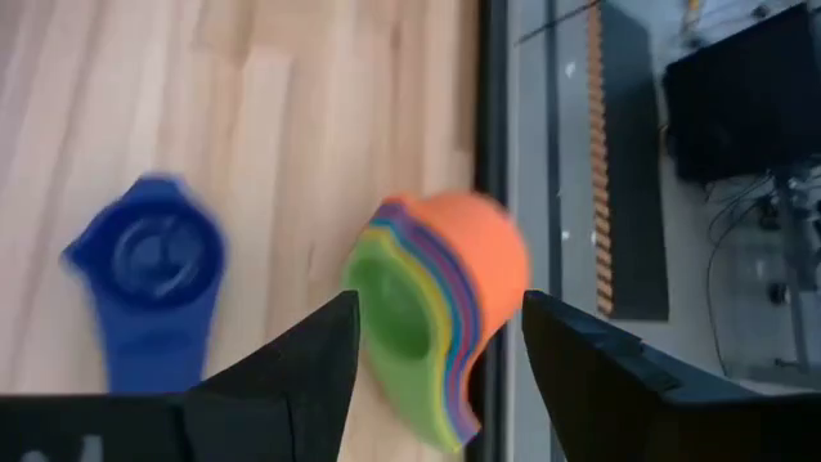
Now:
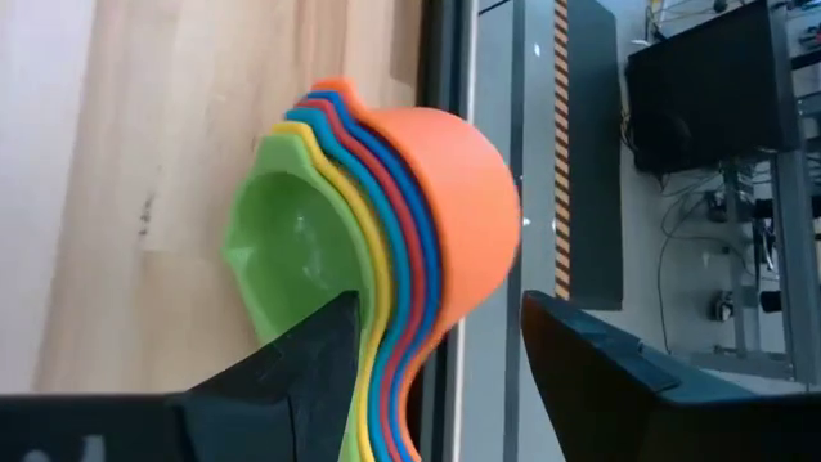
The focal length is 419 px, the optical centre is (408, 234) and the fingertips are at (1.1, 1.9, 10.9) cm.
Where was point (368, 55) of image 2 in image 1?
[439, 134]
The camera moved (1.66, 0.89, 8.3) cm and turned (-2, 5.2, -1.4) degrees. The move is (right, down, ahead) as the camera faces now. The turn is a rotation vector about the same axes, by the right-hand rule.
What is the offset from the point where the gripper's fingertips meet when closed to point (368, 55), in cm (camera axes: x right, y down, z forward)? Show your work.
Match in image 1: (439, 134)
Lens distortion: small
Corrected for the turn = (439, 134) rotated by (2, -5.2, 1.4) degrees = (404, 119)
Disparity in y = 119 - 55 = 64 px
Pixels from centre = 119 - 234 = -115 px
Depth = (focal length * move down - pixels from centre * move ahead) / disparity = (419 * 0.89 - (-115) * 8.3) / 64 = (372.91 - (-954.5)) / 64 = 1327.41 / 64 = 20.7 cm
Right of the camera = (x - centre x) * depth / focal length = (368 - 408) * 20.7 / 419 = -2.0 cm
Down from the camera = (y - centre y) * depth / focal length = (55 - 234) * 20.7 / 419 = -8.8 cm
Offset = (right, down, depth) - fingertips = (-2.0, -8.8, 20.7) - (1.1, 1.9, 10.9) = (-3.1, -10.7, 9.8) cm
Would the fingertips close on that exact spot? no
